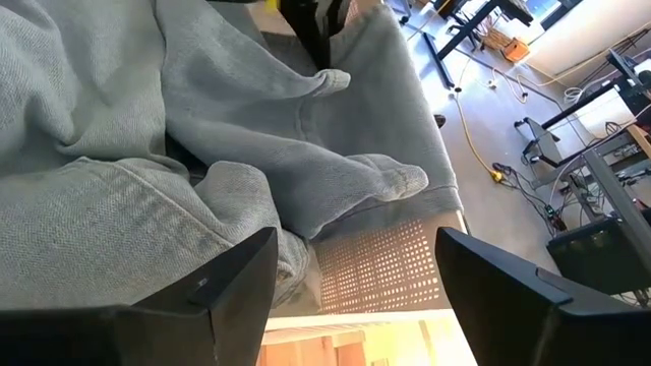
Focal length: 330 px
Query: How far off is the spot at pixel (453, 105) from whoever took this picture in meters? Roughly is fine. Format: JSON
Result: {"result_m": 2.9}
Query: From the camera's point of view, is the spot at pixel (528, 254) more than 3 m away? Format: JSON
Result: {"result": false}
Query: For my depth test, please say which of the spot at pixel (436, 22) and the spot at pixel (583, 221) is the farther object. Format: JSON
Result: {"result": "spot at pixel (436, 22)"}
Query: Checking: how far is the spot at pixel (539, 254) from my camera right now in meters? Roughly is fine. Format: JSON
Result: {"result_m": 2.4}
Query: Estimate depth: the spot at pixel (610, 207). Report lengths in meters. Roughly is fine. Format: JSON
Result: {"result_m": 2.5}
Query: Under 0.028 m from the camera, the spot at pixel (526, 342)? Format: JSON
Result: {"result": false}
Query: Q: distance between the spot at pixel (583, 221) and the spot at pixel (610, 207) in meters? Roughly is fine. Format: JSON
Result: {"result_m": 0.2}
